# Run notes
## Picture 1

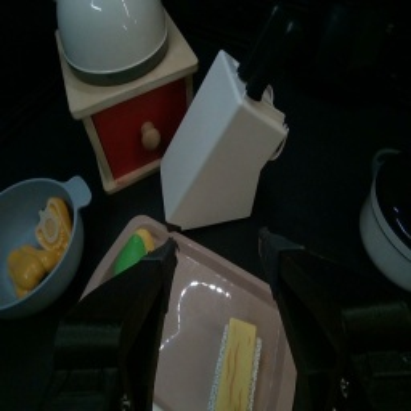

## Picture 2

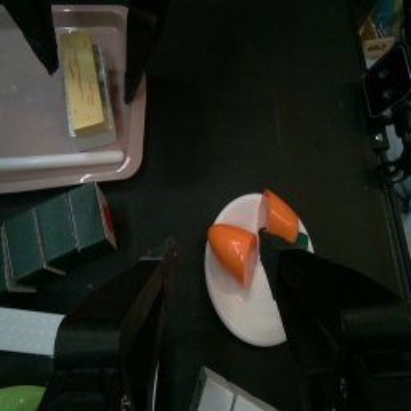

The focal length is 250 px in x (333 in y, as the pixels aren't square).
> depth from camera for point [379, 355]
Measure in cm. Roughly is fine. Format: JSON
{"estimate_cm": 7}
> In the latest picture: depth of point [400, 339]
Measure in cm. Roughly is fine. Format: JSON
{"estimate_cm": 7}
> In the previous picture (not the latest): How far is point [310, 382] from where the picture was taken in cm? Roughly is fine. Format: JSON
{"estimate_cm": 10}
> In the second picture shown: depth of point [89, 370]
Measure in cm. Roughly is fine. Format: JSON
{"estimate_cm": 7}
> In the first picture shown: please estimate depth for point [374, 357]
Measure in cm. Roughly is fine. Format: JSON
{"estimate_cm": 7}
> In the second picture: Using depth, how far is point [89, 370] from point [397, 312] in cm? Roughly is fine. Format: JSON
{"estimate_cm": 9}
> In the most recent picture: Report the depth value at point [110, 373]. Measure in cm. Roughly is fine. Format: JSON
{"estimate_cm": 7}
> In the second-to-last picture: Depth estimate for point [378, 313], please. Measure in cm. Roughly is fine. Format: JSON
{"estimate_cm": 7}
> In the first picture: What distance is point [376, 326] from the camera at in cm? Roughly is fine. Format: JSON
{"estimate_cm": 7}
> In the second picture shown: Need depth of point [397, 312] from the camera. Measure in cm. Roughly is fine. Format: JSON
{"estimate_cm": 7}
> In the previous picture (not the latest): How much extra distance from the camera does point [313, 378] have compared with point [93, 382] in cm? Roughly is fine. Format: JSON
{"estimate_cm": 3}
